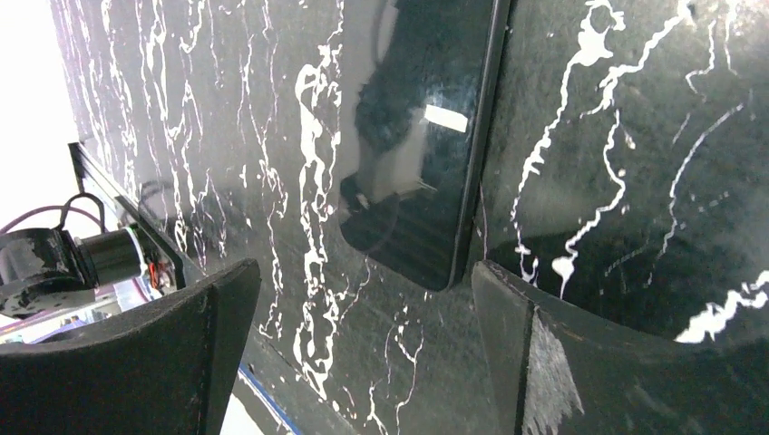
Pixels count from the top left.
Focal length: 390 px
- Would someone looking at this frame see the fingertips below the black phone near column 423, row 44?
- Yes.
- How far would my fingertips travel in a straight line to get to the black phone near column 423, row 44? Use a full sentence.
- The gap between the jaw tips and the black phone near column 423, row 44 is about 87 mm.
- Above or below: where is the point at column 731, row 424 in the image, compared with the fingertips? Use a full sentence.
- In the image, the point at column 731, row 424 is below the fingertips.
